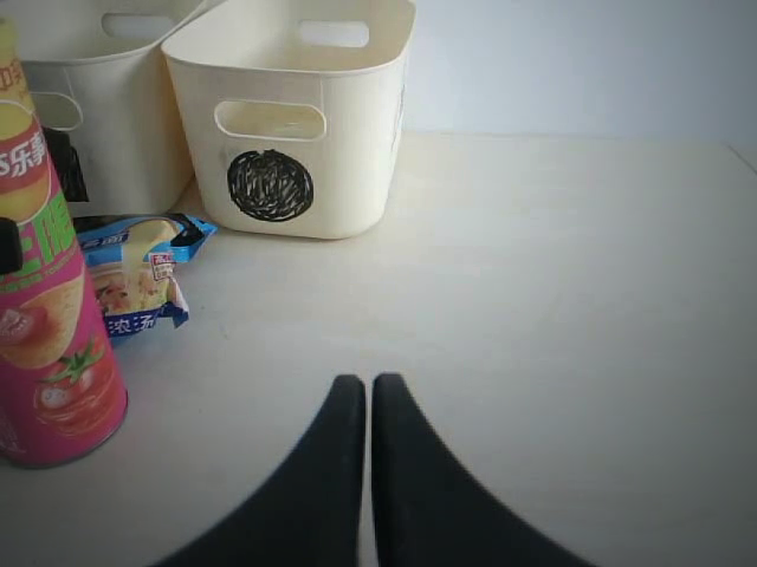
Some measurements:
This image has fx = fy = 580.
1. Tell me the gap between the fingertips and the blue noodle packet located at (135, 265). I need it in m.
approximately 0.275 m
